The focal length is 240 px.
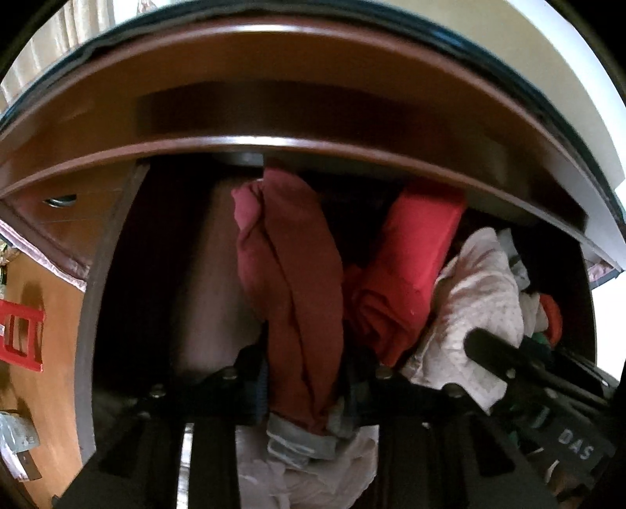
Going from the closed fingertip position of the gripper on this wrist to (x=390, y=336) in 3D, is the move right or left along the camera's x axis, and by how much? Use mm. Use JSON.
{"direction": "right", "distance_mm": 44}

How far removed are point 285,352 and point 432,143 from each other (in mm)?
91

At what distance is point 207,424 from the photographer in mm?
53

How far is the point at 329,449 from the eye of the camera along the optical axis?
7.2 centimetres

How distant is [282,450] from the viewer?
0.247ft

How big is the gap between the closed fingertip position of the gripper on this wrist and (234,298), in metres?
0.054

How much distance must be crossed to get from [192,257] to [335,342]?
0.122m

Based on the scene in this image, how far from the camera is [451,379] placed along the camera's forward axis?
10.3 cm

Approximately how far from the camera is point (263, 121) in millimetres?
68

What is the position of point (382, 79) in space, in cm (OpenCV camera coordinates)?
(2.0, -4.8, 4.5)

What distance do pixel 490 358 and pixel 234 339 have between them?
14.7 cm

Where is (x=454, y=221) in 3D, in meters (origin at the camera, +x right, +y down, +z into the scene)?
(0.105, -0.033, 0.145)

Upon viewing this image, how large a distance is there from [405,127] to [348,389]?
0.089m

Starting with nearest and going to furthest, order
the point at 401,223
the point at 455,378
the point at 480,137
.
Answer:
the point at 480,137 < the point at 455,378 < the point at 401,223

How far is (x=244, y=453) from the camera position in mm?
74

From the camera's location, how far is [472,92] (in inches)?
1.60

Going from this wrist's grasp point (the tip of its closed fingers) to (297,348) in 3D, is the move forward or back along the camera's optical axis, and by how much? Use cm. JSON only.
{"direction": "back", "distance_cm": 5.0}

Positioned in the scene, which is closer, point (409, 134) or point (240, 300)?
point (409, 134)

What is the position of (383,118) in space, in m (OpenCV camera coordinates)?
(0.024, -0.046, 0.062)

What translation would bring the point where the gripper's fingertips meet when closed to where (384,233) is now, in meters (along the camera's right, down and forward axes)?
(0.050, -0.056, 0.016)

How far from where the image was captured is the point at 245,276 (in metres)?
0.097

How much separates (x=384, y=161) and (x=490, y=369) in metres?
0.107

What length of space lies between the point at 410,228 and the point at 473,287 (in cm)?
5.5

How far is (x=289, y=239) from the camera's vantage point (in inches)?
3.78

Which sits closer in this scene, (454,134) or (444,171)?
(454,134)

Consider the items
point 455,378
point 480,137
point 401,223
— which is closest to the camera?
point 480,137
